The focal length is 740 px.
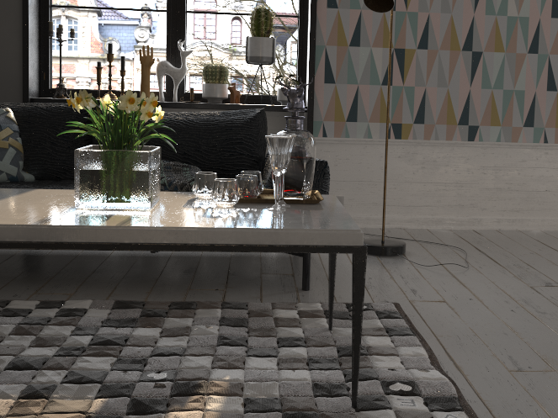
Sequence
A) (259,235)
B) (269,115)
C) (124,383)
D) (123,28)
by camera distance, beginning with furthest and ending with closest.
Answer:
1. (123,28)
2. (269,115)
3. (124,383)
4. (259,235)

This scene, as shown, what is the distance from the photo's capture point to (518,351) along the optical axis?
2559 millimetres

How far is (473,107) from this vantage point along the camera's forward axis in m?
4.86

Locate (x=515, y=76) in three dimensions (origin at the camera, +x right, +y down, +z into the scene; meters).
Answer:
(1.58, -0.88, 4.84)

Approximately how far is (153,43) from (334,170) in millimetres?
31533

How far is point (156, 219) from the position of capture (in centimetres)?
207

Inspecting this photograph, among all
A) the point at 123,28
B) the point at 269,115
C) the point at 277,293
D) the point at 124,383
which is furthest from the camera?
the point at 123,28

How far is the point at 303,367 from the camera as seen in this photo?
2344mm

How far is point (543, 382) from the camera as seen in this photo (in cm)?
228

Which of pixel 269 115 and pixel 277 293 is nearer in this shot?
pixel 277 293

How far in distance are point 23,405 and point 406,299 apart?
1.68 meters

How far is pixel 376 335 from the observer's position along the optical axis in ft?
8.74

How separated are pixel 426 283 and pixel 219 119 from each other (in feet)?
4.31

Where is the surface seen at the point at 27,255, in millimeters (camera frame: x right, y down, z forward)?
(-1285, 233, 3941)

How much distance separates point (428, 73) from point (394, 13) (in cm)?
46

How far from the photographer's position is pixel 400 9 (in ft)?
15.6

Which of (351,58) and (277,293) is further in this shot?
(351,58)

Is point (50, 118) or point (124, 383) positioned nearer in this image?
point (124, 383)

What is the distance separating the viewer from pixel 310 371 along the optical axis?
2326 millimetres

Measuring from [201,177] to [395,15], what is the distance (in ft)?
9.06

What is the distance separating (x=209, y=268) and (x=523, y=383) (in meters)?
1.81

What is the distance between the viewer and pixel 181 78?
4.86 metres

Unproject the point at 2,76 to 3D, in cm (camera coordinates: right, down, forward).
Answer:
(-173, -84, 477)
